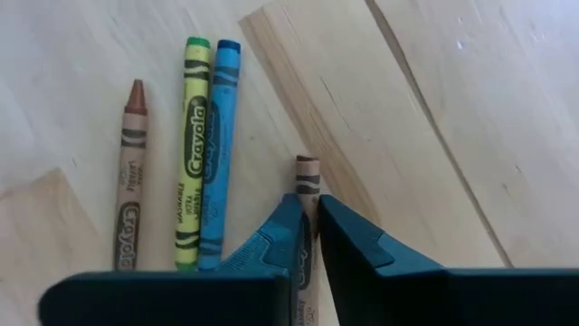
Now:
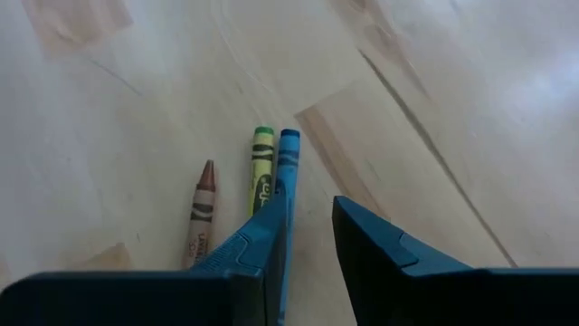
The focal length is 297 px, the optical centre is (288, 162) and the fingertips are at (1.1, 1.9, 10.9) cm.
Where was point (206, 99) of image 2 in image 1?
out of view
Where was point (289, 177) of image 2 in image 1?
[225, 98]
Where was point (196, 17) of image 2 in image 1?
out of view
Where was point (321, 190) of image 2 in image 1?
[265, 111]
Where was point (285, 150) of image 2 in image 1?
[221, 67]
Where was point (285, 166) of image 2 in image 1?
[220, 85]
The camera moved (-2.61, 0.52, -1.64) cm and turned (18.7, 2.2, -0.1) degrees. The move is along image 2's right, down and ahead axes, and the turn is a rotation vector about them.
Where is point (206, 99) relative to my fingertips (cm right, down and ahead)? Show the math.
In image 1: out of view, so can't triangulate
Estimated depth ≈ 13.1 cm
Right of the camera = (x - centre x) * depth / focal length = (206 - 288) * 13.1 / 297 = -3.6 cm
Down from the camera = (y - centre y) * depth / focal length = (99 - 162) * 13.1 / 297 = -2.8 cm
Offset = (right, down, depth) - fingertips = (-3.6, -2.8, 13.1) - (1.1, 1.9, 10.9) = (-4.7, -4.7, 2.2) cm
Is that point where the fingertips would close? no
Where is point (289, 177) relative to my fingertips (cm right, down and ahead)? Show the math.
In image 1: (225, 98)
Lens distortion: small
Corrected for the turn = (225, 98) rotated by (-18.7, -2.2, 0.1) degrees = (214, 196)
Parallax in x = 214 - 289 = -75 px
Pixels from centre = 214 - 288 = -74 px
Depth = (focal length * move right - pixels from centre * move ahead) / parallax = (297 * (-2.61) - (-74) * (-1.64)) / (-75) = (-775.17 - 121.36) / (-75) = -896.53 / (-75) = 12.0 cm
Right of the camera = (x - centre x) * depth / focal length = (289 - 288) * 12.0 / 297 = 0.0 cm
Down from the camera = (y - centre y) * depth / focal length = (177 - 162) * 12.0 / 297 = 0.6 cm
Offset = (right, down, depth) - fingertips = (0.0, 0.6, 12.0) - (1.1, 1.9, 10.9) = (-1.1, -1.3, 1.1) cm
Is that point where the fingertips would close? maybe
